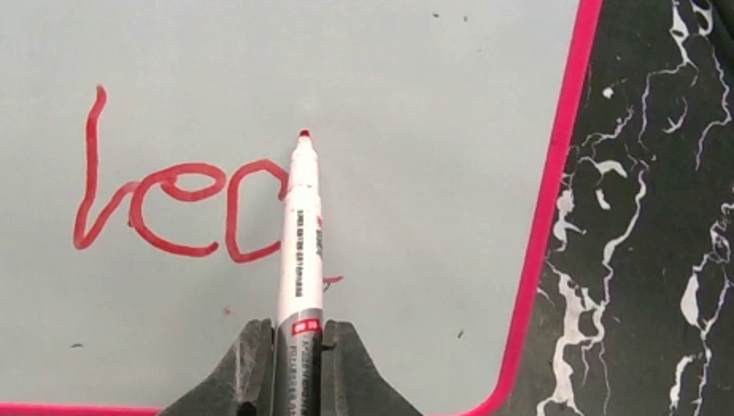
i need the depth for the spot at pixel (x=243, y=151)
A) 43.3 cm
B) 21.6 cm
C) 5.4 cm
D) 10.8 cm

B) 21.6 cm

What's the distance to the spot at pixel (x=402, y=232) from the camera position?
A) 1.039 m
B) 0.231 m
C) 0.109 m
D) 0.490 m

B) 0.231 m

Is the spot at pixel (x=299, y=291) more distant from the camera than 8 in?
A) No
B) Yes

A) No

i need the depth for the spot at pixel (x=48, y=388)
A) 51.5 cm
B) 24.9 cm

B) 24.9 cm

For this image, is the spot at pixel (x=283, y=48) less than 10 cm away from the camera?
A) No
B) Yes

A) No

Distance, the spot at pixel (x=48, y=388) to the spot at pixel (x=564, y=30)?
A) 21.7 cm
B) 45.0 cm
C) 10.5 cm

A) 21.7 cm

